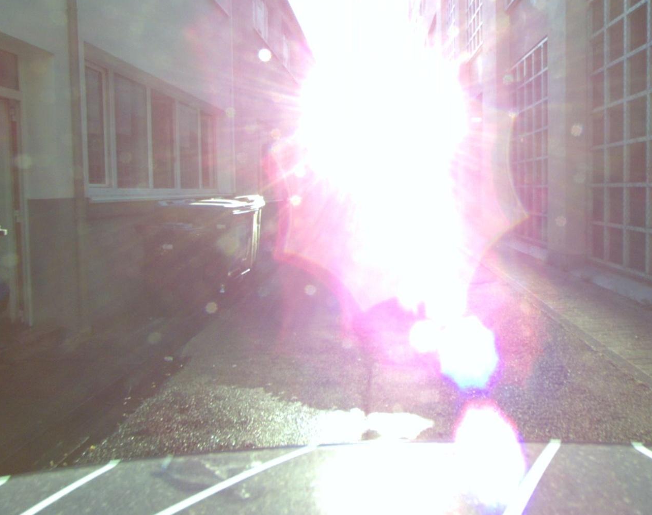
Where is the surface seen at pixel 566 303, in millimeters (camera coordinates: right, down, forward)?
(3262, 617, 5979)

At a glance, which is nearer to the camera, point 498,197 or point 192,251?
point 192,251

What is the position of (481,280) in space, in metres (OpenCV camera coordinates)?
(2.76, 0.40, 7.95)

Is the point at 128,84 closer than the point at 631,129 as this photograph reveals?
Yes

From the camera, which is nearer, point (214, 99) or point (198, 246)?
point (198, 246)

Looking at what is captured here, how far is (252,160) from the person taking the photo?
433 inches

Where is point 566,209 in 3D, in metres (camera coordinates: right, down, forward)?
(4.01, -0.78, 7.21)

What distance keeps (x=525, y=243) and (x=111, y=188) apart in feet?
27.6

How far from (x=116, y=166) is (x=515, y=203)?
886 cm

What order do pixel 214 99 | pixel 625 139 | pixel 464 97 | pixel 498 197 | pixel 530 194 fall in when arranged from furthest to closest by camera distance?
pixel 464 97, pixel 498 197, pixel 530 194, pixel 214 99, pixel 625 139

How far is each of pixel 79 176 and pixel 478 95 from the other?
41.9 feet

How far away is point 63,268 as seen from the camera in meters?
4.95

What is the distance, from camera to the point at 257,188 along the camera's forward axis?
11.6 m

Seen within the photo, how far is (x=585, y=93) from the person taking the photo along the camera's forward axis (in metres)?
6.88

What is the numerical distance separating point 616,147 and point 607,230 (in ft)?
4.92

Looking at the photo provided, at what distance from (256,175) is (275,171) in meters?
2.64

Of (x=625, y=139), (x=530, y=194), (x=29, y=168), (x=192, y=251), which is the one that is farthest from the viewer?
(x=530, y=194)

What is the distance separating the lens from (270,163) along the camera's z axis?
13384 mm

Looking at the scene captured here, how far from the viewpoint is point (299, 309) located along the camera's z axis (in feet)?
22.9

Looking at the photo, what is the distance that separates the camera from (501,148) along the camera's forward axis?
11351mm

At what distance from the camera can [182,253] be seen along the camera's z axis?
552 centimetres

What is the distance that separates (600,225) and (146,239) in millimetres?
6522

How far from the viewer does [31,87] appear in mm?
4585
